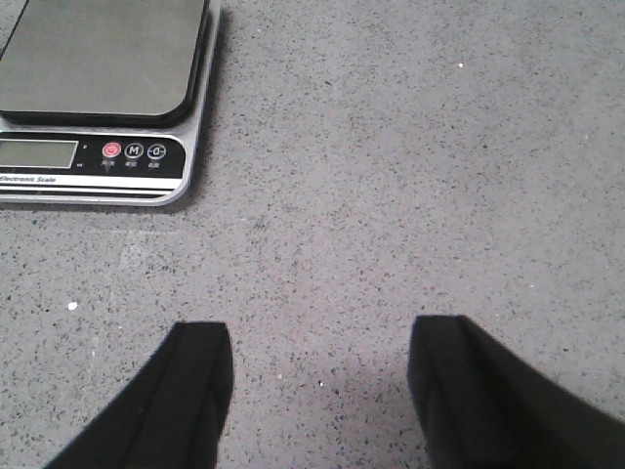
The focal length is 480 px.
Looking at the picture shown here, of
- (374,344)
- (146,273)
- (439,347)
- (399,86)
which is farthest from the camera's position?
(399,86)

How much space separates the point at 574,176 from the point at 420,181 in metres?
0.107

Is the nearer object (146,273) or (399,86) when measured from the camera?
(146,273)

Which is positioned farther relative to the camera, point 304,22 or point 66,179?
point 304,22

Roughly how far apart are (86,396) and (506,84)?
359mm

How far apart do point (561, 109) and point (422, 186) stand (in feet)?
0.430

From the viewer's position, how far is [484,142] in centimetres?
35.0

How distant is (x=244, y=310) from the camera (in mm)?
286

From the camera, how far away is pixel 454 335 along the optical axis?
101 mm

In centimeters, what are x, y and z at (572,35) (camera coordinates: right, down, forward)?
(22.0, -15.7, 40.6)

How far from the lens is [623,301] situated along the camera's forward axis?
29.0 cm

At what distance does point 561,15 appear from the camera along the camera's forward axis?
1.372 feet

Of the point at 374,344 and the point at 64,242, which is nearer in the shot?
the point at 374,344

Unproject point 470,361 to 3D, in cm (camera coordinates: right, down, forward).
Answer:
(3.1, 2.6, 9.3)

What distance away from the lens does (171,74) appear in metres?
0.331

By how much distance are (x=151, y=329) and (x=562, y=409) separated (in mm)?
247

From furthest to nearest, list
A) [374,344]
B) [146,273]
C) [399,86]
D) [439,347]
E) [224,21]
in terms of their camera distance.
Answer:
[224,21], [399,86], [146,273], [374,344], [439,347]

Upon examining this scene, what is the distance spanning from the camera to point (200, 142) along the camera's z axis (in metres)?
0.347

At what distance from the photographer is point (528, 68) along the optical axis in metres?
0.386

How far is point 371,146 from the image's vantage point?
34.8 centimetres

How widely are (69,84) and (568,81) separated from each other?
368 millimetres

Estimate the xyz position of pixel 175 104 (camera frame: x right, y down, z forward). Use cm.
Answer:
(-8.8, -7.9, 31.9)
